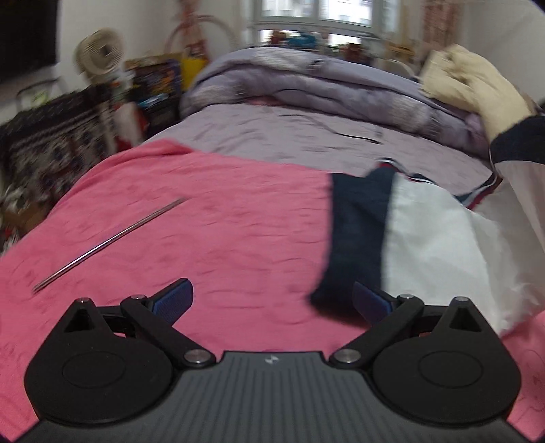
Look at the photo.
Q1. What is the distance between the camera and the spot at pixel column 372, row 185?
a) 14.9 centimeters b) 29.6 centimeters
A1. b)

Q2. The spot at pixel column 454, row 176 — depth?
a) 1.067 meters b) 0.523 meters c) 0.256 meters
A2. b)

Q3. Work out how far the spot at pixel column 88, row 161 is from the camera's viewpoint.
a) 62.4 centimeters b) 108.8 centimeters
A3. b)

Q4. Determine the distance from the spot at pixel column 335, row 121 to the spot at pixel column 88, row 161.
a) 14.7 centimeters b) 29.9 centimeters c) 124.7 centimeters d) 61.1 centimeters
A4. c)

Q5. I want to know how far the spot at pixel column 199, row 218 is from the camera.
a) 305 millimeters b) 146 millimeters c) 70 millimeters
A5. a)

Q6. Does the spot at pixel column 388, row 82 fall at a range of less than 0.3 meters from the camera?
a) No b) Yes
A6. a)

